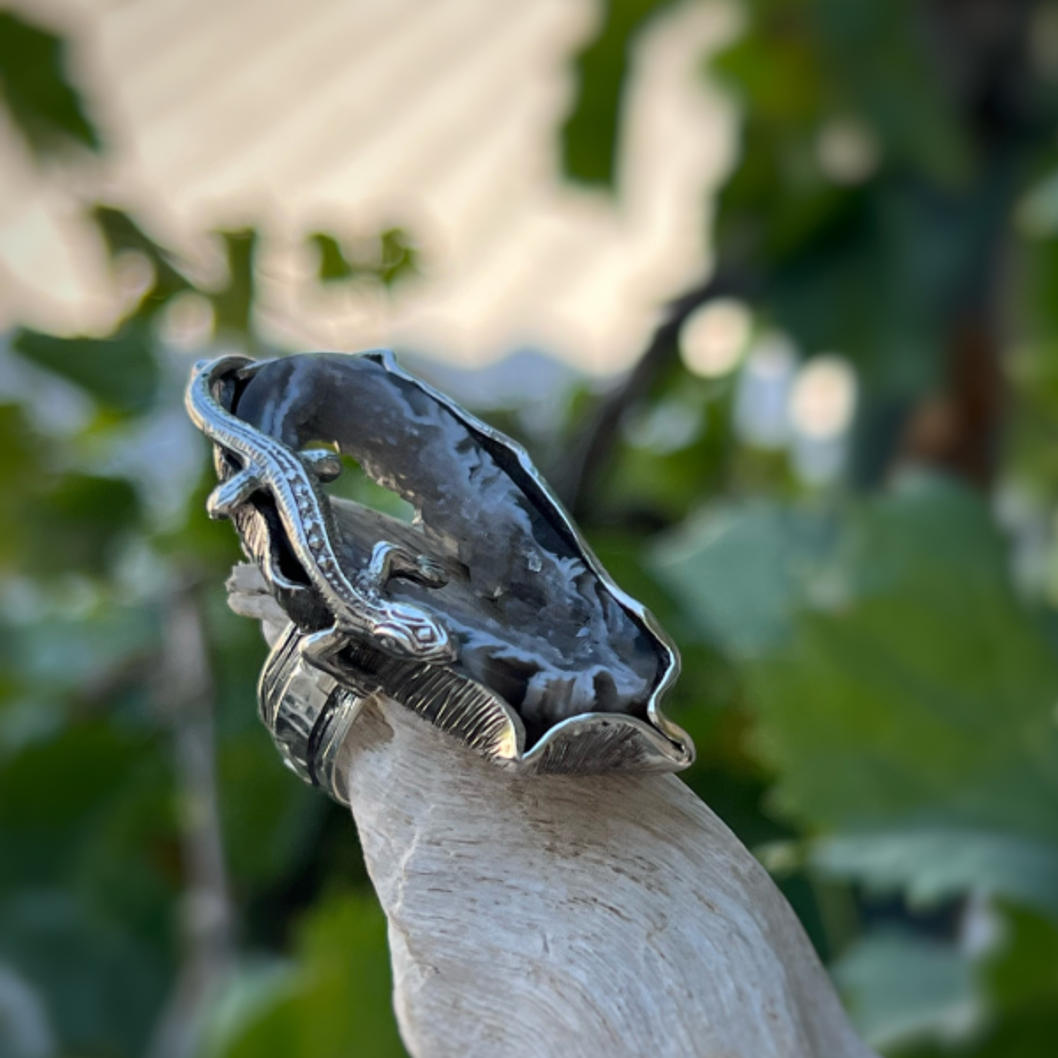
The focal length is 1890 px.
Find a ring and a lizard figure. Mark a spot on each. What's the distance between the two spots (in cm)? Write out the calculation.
Ring: pixel (424, 581), depth ≈ 13.4 cm
Lizard figure: pixel (318, 529), depth ≈ 13.0 cm
Gap in the image plane ≈ 0.8 cm
Depth gap = 13.4 - 13.0 = 0.4 cm
Straight-line distance = sqrt(gap in the image plane^2 + depth gap^2) = sqrt(0.8^2 + 0.4^2) = 0.9 cm
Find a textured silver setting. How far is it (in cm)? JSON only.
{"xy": [388, 626], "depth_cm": 12.7}
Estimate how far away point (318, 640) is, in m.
0.130
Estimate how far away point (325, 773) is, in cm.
14.4
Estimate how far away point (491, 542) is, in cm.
13.7
